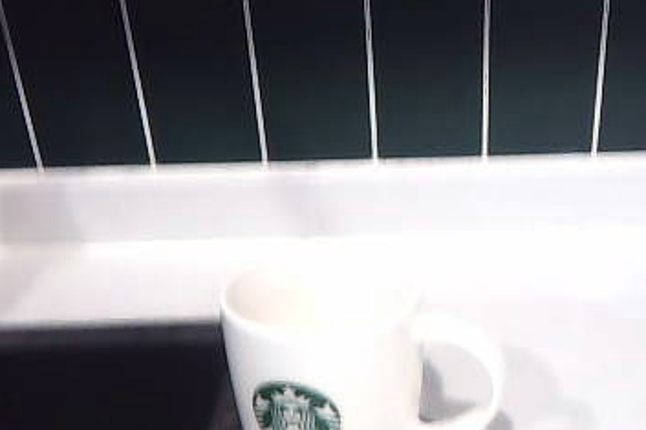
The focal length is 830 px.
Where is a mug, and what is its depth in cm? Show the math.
Position in the image: (299, 372)
Endpoints: (234, 395), (497, 346)
Span in pixels = √((497 - 234)² + (395 - 346)²) = 268 px
Real span ≈ 11.4 cm
Distance from the camera = focal length · real span / span in pixels = 830 · 11.4 / 268 = 35.3 cm
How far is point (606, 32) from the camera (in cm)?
54.2
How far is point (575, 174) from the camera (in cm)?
57.8
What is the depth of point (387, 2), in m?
0.530
